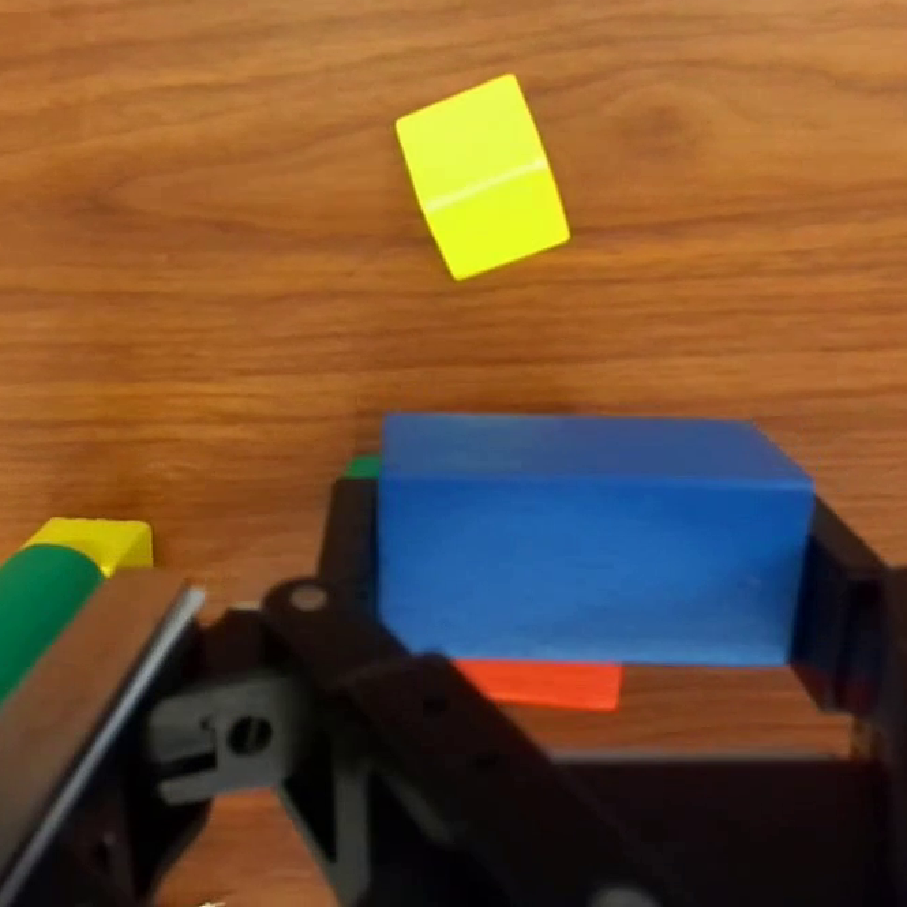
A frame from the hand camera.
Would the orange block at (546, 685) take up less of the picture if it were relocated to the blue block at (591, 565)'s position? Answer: no
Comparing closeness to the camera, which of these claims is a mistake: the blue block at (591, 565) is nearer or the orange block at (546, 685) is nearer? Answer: the orange block is nearer
